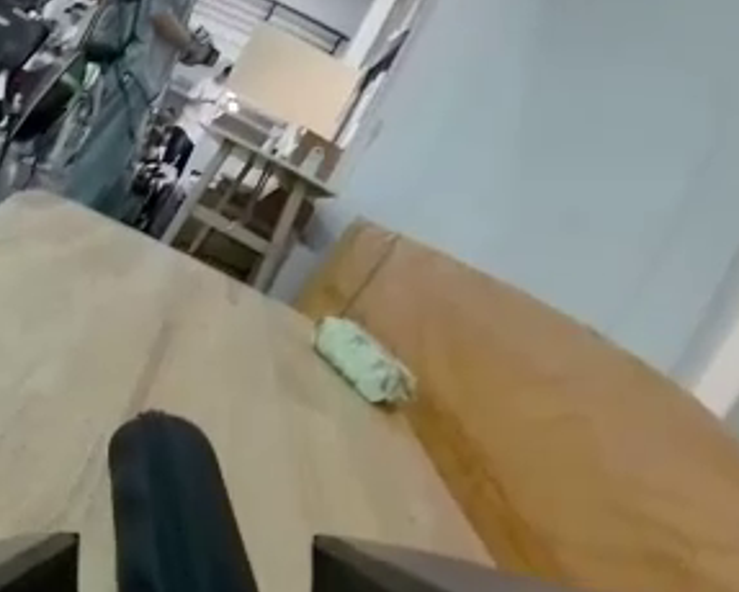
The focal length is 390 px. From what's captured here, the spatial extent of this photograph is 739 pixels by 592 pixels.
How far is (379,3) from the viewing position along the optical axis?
4851 millimetres

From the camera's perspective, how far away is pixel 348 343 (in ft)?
1.962

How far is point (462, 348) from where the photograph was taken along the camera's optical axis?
0.681 metres

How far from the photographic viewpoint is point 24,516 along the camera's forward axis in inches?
4.58

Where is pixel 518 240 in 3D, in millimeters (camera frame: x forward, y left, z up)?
(791, -284, 104)

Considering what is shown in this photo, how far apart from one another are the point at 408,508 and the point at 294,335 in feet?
1.089

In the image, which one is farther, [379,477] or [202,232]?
[202,232]

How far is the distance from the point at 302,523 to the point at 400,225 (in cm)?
108.8

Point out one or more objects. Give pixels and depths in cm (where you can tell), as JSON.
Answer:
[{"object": "small pale green wad", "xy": [361, 361], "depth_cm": 57.9}, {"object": "case", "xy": [186, 557]}]

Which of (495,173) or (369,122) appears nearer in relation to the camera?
(495,173)

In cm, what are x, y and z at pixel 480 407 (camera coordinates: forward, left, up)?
(57.9, -16.3, -15.3)

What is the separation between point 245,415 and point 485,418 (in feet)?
1.171

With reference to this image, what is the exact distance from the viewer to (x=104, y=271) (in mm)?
403

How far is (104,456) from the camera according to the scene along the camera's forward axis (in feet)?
0.606

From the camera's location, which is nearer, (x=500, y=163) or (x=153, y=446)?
(x=153, y=446)

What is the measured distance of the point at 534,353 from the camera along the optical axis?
0.570 metres

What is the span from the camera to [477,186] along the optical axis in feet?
3.352

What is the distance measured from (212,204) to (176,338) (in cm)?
212.0
